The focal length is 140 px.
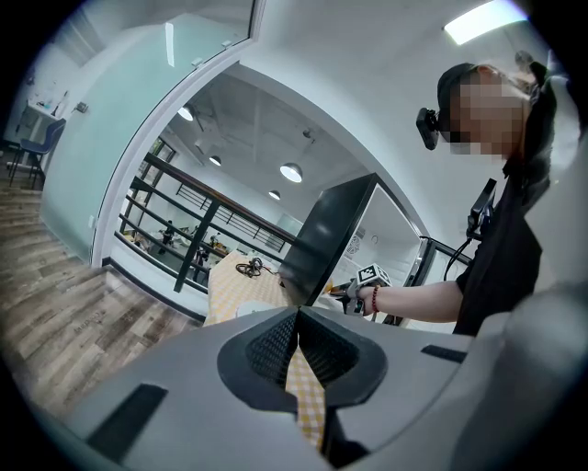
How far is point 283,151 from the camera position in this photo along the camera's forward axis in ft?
11.29

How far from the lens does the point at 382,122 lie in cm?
127.7

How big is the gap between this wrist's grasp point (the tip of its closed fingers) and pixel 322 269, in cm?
27.0

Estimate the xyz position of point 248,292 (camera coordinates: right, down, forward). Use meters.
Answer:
(-0.136, 0.158, 0.372)

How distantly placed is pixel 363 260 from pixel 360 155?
129.4 centimetres

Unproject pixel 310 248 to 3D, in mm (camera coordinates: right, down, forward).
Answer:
(50, 42, 492)

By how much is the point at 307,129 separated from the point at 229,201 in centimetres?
258.3

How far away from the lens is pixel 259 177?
4691 millimetres

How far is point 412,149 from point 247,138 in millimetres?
3990

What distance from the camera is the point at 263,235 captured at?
5332 millimetres

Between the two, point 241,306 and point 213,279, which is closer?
point 241,306

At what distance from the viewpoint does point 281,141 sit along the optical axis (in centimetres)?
311.9

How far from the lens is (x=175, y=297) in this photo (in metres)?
0.87

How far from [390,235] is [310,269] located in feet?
1.50

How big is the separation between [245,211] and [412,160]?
7.546 feet

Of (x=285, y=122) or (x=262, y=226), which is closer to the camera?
(x=262, y=226)

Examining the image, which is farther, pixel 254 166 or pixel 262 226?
pixel 254 166

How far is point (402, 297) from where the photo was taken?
263mm

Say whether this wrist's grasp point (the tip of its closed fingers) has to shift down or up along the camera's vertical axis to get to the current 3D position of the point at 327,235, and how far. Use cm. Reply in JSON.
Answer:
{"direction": "up", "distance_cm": 5.7}

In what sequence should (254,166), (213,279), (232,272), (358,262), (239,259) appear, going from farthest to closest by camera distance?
(254,166), (358,262), (239,259), (232,272), (213,279)

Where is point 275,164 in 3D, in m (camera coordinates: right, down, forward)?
(-0.660, -2.304, 4.061)

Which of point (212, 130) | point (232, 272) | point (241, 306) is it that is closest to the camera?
point (241, 306)

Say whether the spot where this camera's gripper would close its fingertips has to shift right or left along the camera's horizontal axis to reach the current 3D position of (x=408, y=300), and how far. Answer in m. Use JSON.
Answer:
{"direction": "right", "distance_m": 0.248}

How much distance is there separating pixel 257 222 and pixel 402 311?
1.02 m

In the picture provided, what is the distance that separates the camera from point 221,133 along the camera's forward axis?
353.4 cm

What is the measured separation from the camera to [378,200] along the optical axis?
42.6 cm

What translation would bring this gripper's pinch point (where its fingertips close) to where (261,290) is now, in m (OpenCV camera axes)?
(-0.121, 0.121, 0.321)
